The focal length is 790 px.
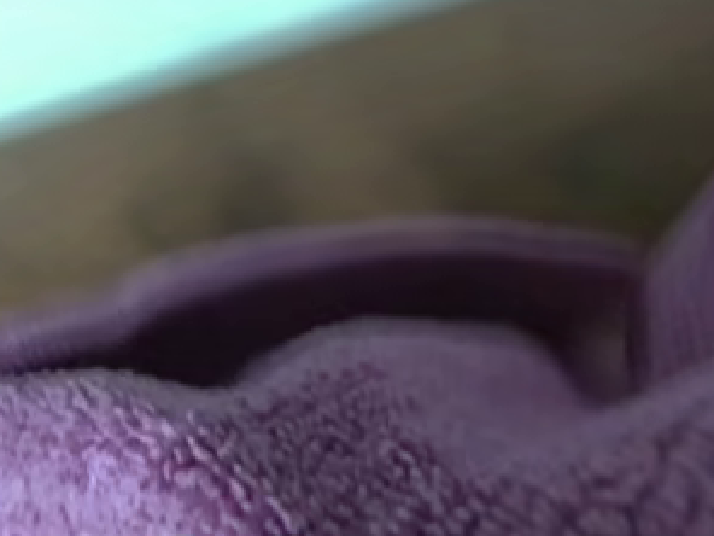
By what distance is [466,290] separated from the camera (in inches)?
9.34

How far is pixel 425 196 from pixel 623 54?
0.11 m

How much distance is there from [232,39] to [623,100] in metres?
0.27

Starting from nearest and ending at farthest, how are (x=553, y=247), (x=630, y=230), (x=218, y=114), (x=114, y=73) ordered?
(x=553, y=247)
(x=630, y=230)
(x=218, y=114)
(x=114, y=73)

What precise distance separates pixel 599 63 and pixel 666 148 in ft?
0.18

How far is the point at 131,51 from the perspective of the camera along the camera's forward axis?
1.785ft

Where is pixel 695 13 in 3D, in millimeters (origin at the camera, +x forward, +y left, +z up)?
(337, -142, 107)

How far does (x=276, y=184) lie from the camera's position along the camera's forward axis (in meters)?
0.44

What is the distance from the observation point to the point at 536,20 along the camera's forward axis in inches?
14.91

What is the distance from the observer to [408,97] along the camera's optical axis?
0.41 metres

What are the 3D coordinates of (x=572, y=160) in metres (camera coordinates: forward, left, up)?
(0.348, -0.094, 0.047)

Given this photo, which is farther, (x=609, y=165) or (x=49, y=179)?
(x=49, y=179)

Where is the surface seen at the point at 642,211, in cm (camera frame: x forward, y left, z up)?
(32.6, -11.5, 2.3)

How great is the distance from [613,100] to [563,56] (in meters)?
0.04

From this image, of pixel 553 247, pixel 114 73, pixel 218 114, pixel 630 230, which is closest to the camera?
pixel 553 247

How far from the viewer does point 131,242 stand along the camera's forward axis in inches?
19.78

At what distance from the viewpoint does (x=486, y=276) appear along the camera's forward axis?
0.24 meters

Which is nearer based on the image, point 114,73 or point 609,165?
point 609,165

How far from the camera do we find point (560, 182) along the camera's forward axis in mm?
350

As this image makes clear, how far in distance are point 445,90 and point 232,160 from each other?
142 millimetres

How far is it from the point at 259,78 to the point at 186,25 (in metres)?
0.07

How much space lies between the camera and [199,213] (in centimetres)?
47.3

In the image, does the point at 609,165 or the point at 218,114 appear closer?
the point at 609,165
